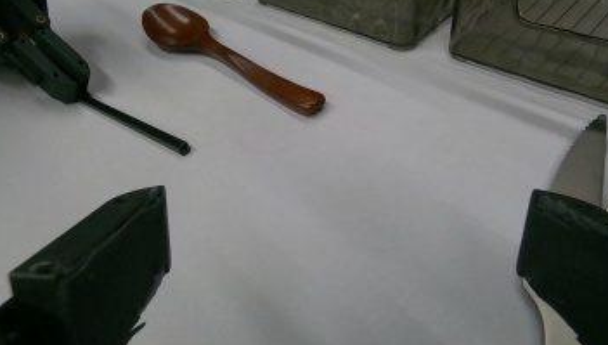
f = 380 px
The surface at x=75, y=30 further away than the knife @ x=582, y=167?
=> yes
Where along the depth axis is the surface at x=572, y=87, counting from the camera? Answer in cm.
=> 18.4 cm
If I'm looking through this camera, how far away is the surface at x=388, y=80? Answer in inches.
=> 8.5 in
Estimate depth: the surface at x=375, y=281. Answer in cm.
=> 13.9 cm
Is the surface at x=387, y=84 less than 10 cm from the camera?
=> no
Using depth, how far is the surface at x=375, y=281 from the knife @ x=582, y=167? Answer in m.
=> 0.099 m
